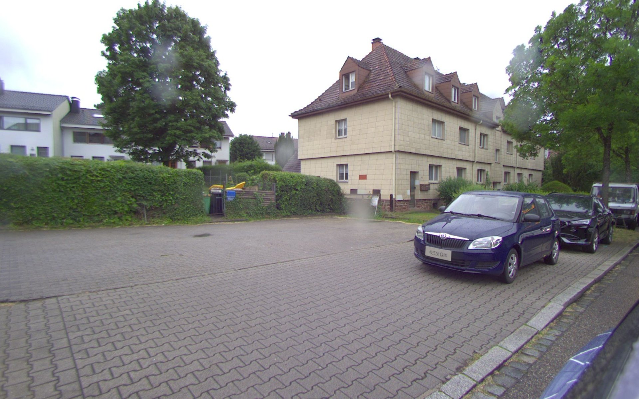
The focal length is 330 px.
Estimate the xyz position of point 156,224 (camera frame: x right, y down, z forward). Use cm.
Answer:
(-549, 97, 1146)

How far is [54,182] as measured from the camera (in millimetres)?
9908

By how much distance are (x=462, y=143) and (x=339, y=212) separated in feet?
34.1

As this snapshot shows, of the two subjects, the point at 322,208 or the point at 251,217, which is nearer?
the point at 251,217

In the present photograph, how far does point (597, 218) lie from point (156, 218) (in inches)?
529

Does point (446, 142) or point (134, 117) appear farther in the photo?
point (134, 117)

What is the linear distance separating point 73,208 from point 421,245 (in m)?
10.5

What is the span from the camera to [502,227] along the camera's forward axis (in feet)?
17.5

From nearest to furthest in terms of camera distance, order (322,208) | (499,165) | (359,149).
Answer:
(322,208)
(359,149)
(499,165)

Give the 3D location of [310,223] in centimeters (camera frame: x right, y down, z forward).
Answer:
(-18, 107, 1333)

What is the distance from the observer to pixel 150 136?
30.6 meters

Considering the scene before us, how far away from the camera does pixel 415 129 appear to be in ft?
59.8

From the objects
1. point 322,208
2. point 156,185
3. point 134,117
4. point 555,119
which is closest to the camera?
point 156,185

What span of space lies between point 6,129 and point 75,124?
18.8ft

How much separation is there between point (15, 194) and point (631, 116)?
21233 mm

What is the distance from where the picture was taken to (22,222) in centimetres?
947

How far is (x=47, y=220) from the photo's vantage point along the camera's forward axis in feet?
32.2

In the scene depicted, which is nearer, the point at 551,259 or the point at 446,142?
the point at 551,259

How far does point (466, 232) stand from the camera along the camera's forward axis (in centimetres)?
526

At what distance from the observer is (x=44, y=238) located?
26.5ft

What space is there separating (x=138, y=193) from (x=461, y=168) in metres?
20.7

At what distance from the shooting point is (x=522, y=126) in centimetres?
1509

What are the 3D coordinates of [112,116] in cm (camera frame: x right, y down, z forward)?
(-1599, -600, 2603)
